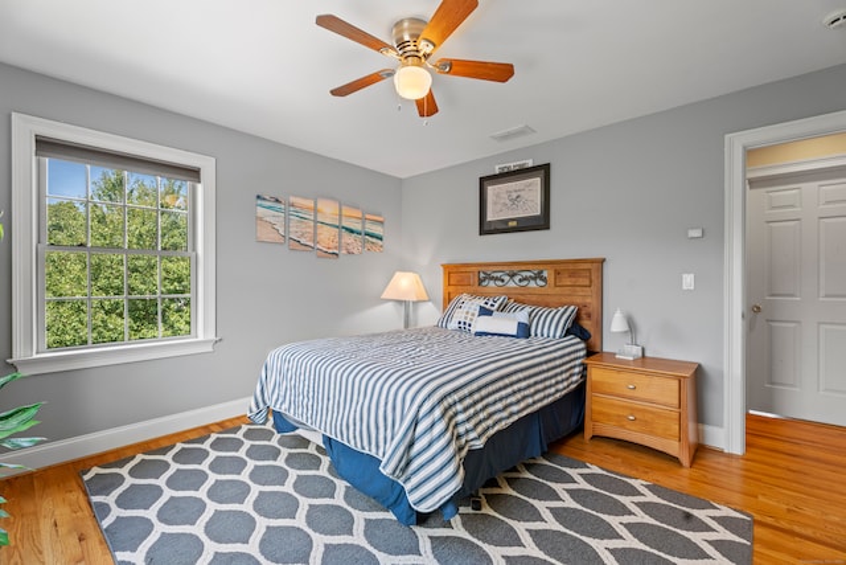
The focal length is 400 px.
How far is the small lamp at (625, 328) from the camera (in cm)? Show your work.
Edges: (619, 308), (630, 360)
Actual size ≈ 39.8 cm
Size in pixels = sqrt((630 - 619)^2 + (360 - 308)^2) = 53 px
Depth = focal length * actual size / size in pixels = 400 * 39.8 / 53 = 300.4 cm
